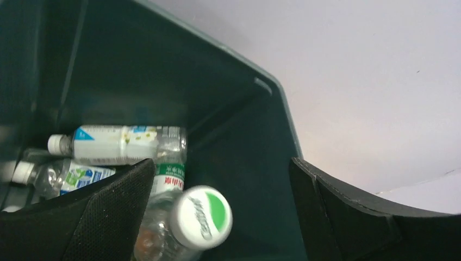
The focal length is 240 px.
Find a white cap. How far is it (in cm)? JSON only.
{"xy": [23, 171], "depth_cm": 35.7}
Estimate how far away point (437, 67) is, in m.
0.428
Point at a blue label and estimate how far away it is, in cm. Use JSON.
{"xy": [82, 136], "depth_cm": 35.6}
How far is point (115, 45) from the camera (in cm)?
26.6
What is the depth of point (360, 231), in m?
0.069
